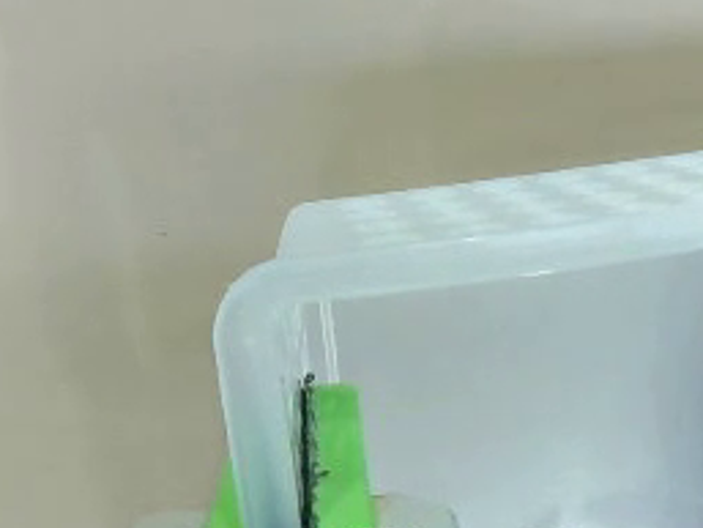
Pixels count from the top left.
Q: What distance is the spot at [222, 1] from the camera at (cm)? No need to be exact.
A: 20
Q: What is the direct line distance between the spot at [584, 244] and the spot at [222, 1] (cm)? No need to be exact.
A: 11
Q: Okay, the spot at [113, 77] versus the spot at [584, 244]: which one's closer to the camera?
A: spot at [584, 244]
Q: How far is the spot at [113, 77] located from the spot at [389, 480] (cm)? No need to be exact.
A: 10
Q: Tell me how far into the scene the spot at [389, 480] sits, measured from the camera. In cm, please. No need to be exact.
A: 21
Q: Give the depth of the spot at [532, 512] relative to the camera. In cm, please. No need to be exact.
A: 22
